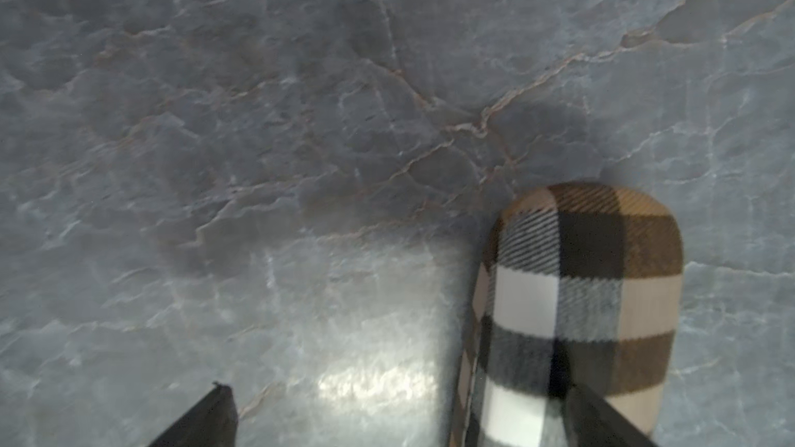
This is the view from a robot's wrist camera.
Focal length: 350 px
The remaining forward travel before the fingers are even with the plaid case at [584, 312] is 1.1 cm.
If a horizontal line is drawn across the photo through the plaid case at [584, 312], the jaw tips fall below it.
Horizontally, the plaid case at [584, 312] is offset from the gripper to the right.
